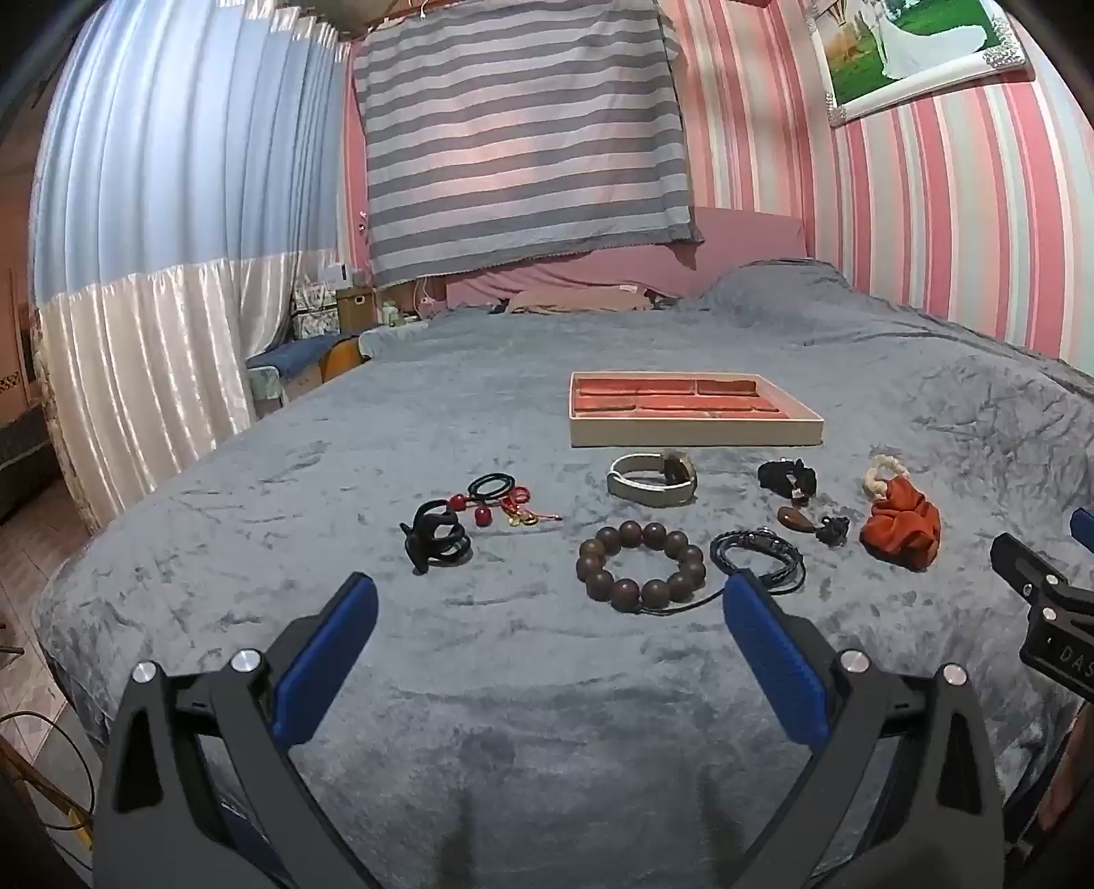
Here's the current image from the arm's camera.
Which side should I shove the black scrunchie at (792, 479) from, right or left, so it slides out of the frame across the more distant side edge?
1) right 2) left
1
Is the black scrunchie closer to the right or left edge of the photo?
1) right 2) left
1
